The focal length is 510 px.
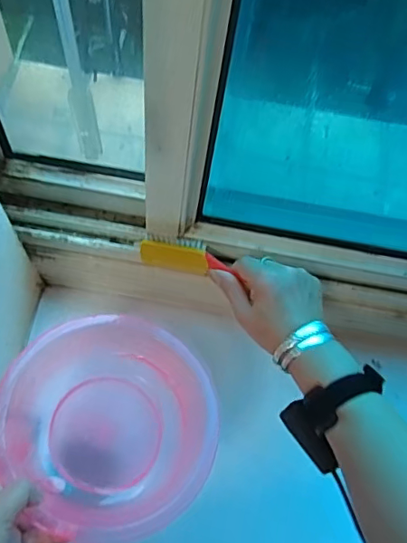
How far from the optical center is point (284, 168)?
0.697m

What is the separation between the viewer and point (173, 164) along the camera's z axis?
445 mm

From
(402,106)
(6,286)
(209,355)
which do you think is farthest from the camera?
(402,106)

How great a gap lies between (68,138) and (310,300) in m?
0.392

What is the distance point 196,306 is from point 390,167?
323mm

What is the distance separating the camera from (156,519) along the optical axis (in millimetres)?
419

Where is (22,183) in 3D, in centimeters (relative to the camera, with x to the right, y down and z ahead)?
(-21.2, -10.2, 58.8)

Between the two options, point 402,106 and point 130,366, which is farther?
point 402,106

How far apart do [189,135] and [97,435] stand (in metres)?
0.320

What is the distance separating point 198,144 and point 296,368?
0.725ft

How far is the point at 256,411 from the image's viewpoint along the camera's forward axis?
0.640 metres

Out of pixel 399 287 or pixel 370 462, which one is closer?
pixel 370 462

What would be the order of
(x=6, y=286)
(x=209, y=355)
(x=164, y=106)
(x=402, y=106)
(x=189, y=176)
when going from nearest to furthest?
(x=164, y=106), (x=189, y=176), (x=6, y=286), (x=209, y=355), (x=402, y=106)

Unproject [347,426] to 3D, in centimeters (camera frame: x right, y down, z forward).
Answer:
(11.6, 12.7, 42.5)

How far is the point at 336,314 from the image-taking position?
2.121 feet

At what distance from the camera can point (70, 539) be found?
1.330 feet

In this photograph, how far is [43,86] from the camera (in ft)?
2.321

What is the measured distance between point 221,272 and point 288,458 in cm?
25.0

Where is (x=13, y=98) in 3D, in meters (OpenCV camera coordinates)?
(-0.257, -0.232, 0.682)

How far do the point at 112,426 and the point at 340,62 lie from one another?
68.8 cm

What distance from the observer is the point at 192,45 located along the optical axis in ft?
1.075

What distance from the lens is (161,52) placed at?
33.4cm

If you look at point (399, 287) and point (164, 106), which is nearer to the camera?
point (164, 106)
